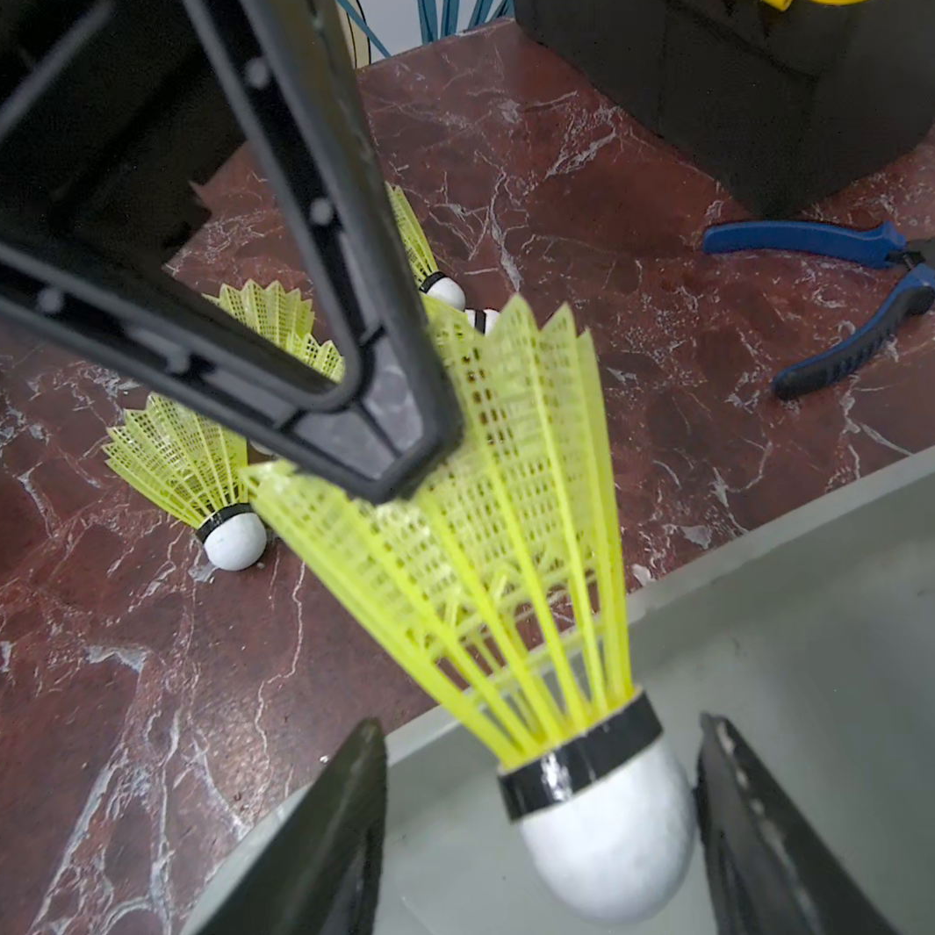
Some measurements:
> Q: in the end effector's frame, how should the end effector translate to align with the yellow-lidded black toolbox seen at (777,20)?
Translate 0.110 m to the right and 0.117 m up.
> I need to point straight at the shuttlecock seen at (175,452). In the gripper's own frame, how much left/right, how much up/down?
To line the gripper up with the shuttlecock seen at (175,452) in its own frame, it should move 0.168 m to the left and 0.049 m down.
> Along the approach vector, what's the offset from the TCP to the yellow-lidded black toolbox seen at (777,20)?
The yellow-lidded black toolbox seen at (777,20) is 0.264 m ahead.
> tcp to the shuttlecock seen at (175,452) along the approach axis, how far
Approximately 0.170 m.
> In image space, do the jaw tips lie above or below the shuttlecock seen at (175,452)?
The jaw tips appear below the shuttlecock seen at (175,452) in the camera image.
